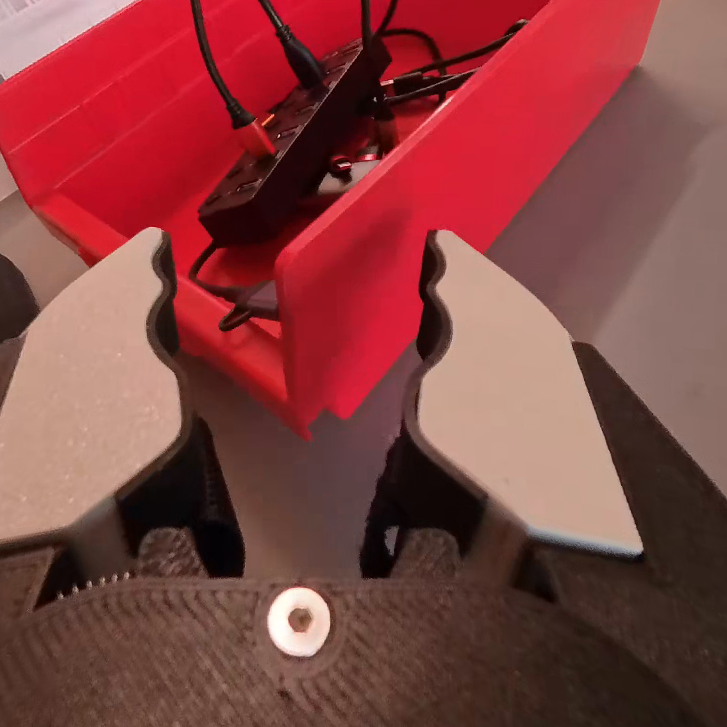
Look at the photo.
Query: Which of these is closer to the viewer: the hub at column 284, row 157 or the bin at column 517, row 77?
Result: the bin
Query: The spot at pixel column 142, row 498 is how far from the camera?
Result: 7 cm
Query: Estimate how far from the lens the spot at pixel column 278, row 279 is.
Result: 12 cm
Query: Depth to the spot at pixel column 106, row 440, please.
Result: 7 cm
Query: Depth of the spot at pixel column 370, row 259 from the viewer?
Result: 14 cm
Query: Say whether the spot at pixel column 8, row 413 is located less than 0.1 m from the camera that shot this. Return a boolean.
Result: true
